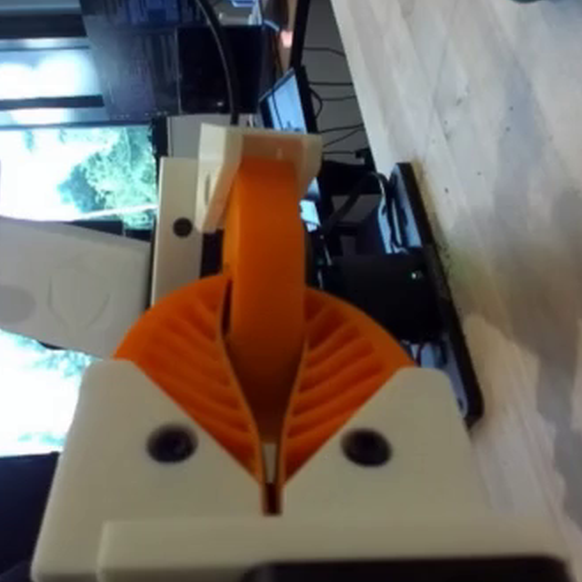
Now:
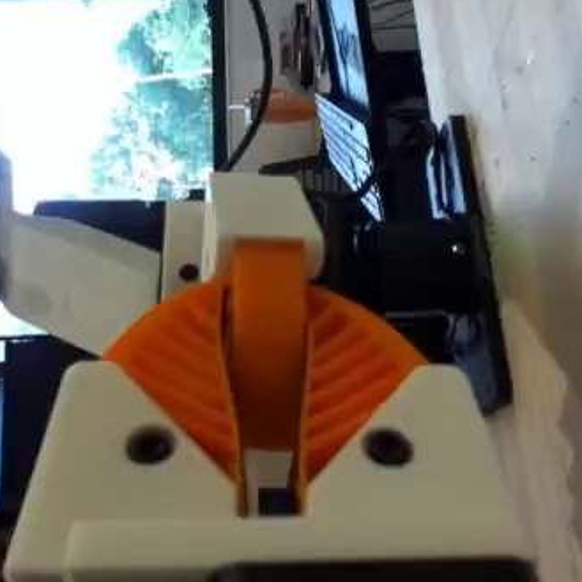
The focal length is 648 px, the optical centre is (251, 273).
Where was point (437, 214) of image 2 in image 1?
[393, 251]
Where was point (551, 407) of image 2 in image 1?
[524, 401]
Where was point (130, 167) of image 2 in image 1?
hidden
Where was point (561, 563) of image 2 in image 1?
hidden
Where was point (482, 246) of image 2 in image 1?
[438, 271]
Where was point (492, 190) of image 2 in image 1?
[444, 216]
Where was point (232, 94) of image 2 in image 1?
hidden
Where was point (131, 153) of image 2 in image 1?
hidden
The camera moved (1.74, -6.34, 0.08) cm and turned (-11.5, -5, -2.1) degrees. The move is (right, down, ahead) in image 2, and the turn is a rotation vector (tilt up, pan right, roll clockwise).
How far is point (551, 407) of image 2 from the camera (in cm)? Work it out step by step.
Same point in image 1: (524, 401)
Lens distortion: small
With the camera's turn undone = (524, 401) rotated by (11.5, 5, 2.1) degrees = (584, 283)
Disparity in y = 283 − 407 = -124 px
Pixels from centre = 283 − 273 = 10 px
Depth = (focal length × move down − pixels from centre × move ahead) / disparity = (648 × (-6.34) − 10 × 0.08) / (-124) = (-4108.32 − 0.8) / (-124) = -4109.12 / (-124) = 33.1 cm
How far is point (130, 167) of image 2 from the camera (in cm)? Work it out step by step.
Same point in image 1: hidden, so can't triangulate
Depth by eye ≈ 281.4 cm
